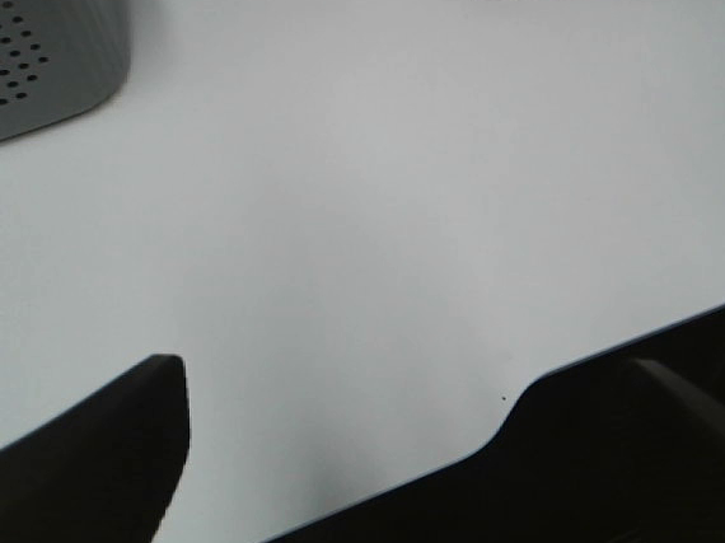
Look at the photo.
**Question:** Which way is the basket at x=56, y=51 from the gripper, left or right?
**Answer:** Left

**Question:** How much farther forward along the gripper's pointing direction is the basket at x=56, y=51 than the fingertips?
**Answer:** Around 265 millimeters

